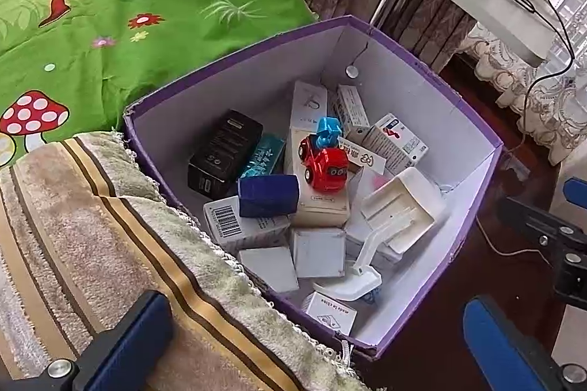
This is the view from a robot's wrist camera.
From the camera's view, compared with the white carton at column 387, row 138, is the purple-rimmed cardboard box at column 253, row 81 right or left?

left

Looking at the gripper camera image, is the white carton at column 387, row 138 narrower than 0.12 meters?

yes

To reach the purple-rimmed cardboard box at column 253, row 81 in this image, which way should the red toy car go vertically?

up

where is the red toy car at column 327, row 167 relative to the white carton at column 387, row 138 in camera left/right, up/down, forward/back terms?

0.074 meters left, 0.041 meters down and 0.108 meters back

